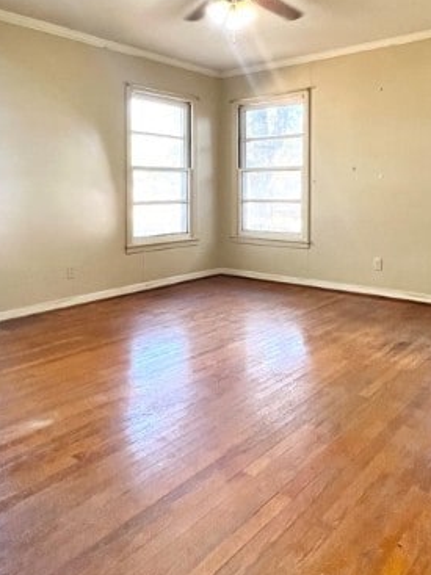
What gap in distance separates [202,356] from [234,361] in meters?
0.24

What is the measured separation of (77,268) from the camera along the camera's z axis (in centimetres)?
508

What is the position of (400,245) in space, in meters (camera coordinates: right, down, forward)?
(1.91, -0.48, 5.11)

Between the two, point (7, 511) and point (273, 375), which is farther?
point (273, 375)

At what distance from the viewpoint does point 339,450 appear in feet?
7.98

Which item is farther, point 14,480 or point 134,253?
point 134,253

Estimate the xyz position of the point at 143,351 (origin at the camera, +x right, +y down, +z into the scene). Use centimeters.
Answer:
(-52, 42, 376)

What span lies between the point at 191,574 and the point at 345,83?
4811 mm

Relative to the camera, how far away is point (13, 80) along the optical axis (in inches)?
165

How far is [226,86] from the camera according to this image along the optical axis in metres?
6.11

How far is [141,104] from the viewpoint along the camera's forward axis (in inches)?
211

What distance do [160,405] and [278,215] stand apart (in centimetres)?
366

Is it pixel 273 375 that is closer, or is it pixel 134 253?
pixel 273 375

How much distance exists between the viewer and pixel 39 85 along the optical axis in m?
4.39

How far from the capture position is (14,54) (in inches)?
164

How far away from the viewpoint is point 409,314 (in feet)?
15.4

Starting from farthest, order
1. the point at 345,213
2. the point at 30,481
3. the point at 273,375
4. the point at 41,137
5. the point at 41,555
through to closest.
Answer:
the point at 345,213
the point at 41,137
the point at 273,375
the point at 30,481
the point at 41,555

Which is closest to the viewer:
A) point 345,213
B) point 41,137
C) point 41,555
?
point 41,555

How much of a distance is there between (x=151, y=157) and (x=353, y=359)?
3.33 m

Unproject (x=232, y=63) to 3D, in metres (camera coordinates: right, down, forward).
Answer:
(0.21, -2.77, 5.67)

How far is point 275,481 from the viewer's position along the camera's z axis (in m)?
2.22

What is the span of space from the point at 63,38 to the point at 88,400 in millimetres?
3463

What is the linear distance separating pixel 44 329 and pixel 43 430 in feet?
5.83
